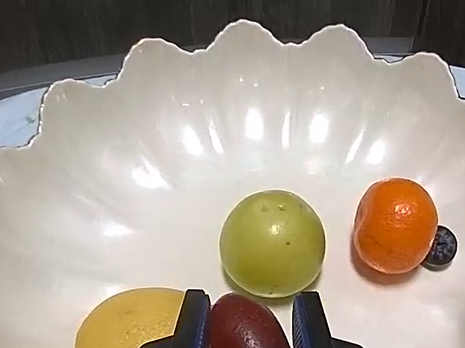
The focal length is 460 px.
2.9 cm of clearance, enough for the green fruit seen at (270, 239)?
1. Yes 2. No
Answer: 2
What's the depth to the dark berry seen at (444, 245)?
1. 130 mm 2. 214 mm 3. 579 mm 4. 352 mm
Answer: 2
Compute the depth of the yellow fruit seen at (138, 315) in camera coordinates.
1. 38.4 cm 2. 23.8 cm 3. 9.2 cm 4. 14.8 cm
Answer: 4
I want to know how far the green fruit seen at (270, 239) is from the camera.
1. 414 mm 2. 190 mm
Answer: 2
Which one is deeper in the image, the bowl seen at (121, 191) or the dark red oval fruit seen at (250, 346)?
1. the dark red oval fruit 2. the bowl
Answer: 2
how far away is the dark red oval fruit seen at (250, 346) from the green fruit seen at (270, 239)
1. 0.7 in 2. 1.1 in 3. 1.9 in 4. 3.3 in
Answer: 4
